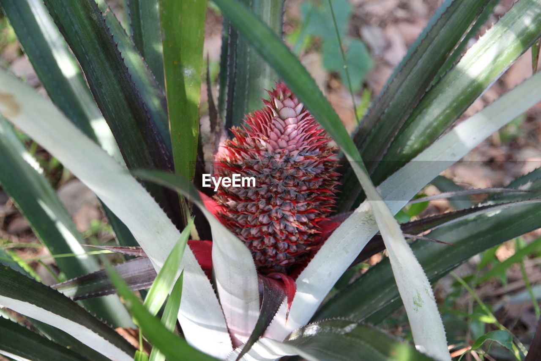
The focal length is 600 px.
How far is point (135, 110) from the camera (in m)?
0.446
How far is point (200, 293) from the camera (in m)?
0.412
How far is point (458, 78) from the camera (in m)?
0.444
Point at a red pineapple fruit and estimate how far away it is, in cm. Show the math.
Pixel: (277, 182)
Edge pixels: (276, 271), (280, 83)
Size in pixels = √((280 - 276)² + (271 - 83)²) = 188 px
Actual size ≈ 14.0 cm
Depth = focal length · actual size / size in pixels = 600 · 14.0 / 188 = 44.7 cm
